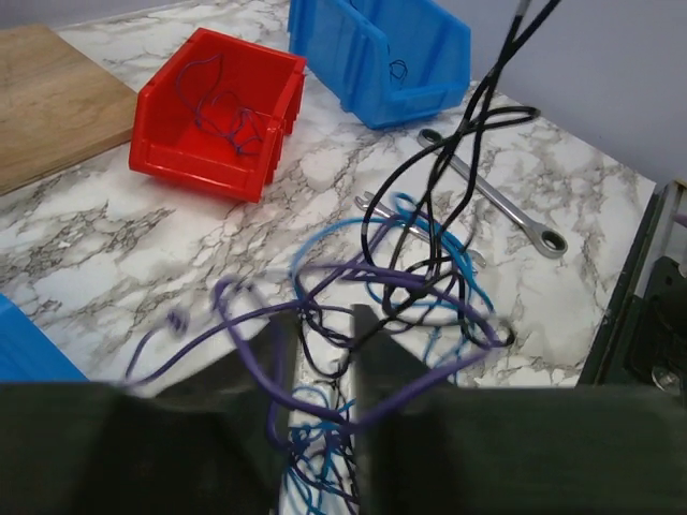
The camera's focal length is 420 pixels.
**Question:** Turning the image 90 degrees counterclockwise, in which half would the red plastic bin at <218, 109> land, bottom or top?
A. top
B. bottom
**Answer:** B

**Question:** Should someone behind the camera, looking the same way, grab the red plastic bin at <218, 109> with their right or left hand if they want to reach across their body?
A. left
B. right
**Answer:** B

